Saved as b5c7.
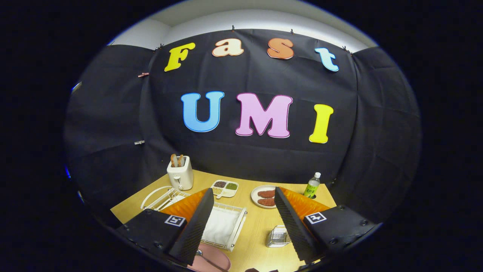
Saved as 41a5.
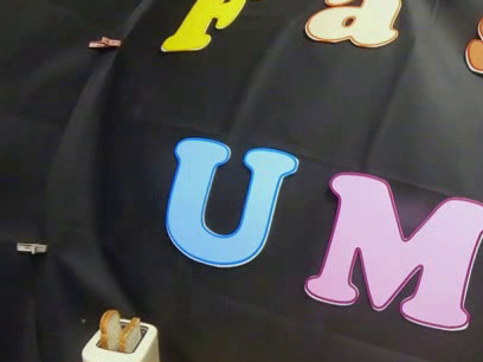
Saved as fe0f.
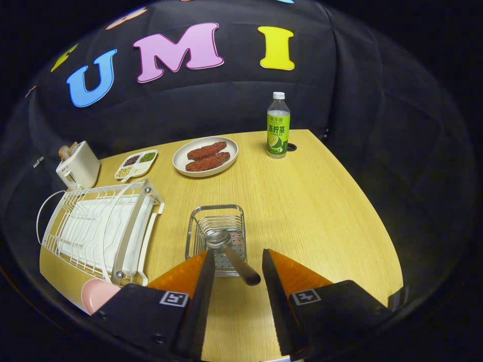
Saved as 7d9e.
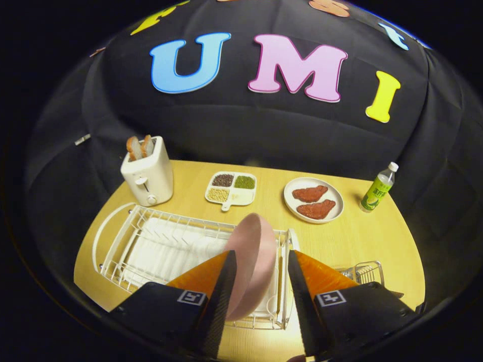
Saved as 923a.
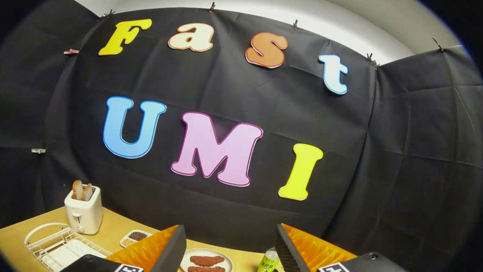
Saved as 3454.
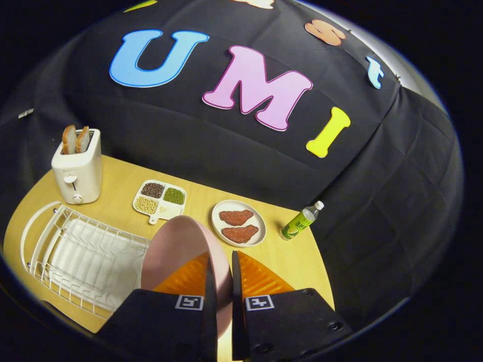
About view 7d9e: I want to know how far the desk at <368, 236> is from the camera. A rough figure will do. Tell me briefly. I'd say 353 millimetres.
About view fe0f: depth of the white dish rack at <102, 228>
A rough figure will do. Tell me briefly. The white dish rack at <102, 228> sits about 286 millimetres away.
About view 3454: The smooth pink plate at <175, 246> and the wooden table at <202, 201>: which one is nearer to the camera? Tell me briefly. That would be the smooth pink plate.
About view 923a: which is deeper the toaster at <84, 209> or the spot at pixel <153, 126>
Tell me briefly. The spot at pixel <153, 126> sits farther back.
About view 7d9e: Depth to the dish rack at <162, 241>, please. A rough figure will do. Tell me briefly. Roughly 365 millimetres.
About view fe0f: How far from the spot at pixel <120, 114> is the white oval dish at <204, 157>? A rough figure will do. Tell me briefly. ~499 millimetres
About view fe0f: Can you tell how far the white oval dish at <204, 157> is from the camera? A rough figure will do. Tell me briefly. The white oval dish at <204, 157> sits about 473 millimetres away.
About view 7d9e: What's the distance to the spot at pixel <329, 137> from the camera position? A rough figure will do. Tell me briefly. Looks like 602 millimetres.
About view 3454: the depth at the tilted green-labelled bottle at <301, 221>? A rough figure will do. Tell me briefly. Approximately 524 millimetres.
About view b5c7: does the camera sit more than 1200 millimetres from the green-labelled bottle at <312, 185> No.
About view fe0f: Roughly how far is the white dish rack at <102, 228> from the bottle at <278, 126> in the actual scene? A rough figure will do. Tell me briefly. Around 543 millimetres.
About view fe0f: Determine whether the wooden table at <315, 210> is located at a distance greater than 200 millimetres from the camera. Yes.
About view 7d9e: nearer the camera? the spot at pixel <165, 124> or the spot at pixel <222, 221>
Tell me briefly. The nearer one is the spot at pixel <222, 221>.
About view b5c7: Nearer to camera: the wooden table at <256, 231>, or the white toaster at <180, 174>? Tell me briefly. The wooden table is nearer.
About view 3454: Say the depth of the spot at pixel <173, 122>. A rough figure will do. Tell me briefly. About 515 millimetres from the camera.
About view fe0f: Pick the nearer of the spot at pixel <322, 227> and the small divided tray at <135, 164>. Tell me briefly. The spot at pixel <322, 227> is nearer the lens.
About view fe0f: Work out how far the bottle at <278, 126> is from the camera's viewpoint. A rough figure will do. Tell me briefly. 392 millimetres.
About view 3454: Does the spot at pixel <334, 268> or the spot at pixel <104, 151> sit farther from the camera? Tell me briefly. The more distant is the spot at pixel <334, 268>.
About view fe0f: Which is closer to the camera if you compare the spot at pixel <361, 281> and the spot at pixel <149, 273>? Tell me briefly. The spot at pixel <361, 281> is closer to the camera.
